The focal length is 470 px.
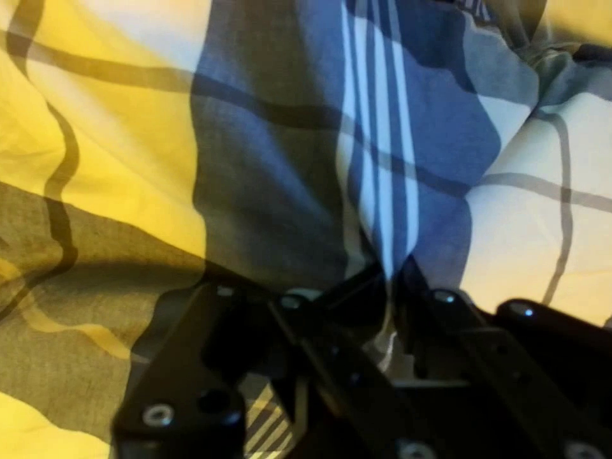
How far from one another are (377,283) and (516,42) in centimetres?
37.8

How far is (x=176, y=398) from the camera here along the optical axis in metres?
0.089

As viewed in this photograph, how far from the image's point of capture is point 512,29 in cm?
42.2

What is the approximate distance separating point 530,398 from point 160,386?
0.069m

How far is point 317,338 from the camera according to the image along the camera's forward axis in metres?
0.105

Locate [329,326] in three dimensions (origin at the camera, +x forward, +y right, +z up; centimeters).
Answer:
(11.0, 0.6, -2.3)

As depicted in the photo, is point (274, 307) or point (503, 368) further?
point (274, 307)

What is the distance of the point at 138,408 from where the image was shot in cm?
8.6

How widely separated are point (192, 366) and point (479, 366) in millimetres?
58

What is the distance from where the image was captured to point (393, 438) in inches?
2.83

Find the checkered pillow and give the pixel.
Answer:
(267,159)

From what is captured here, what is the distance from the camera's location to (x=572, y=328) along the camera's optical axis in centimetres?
11.3

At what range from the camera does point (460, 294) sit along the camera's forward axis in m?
0.131

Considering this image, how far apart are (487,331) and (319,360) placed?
39 mm

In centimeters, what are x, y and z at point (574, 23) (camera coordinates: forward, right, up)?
(43.0, 24.2, 18.7)

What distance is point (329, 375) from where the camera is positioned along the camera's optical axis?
9.0 centimetres
